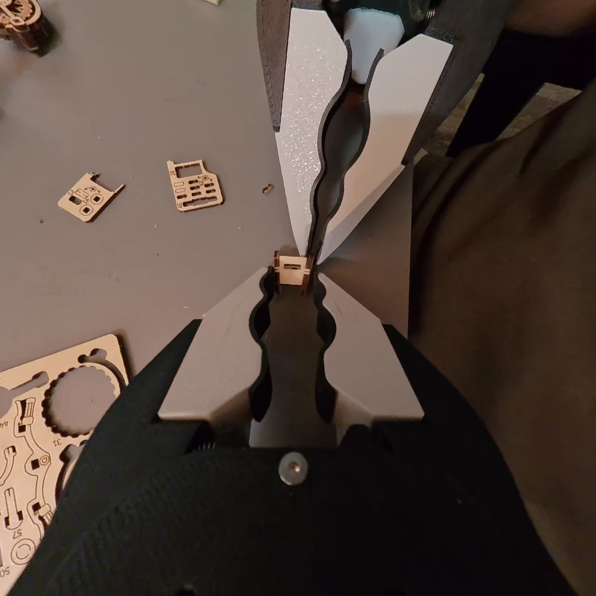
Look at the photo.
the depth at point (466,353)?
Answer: I'd estimate 5.8 inches.
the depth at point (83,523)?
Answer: I'd estimate 1.8 inches.
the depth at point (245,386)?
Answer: I'd estimate 2.8 inches.
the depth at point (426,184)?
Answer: I'd estimate 8.9 inches.
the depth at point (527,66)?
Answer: I'd estimate 8.4 inches.
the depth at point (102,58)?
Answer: I'd estimate 7.0 inches.
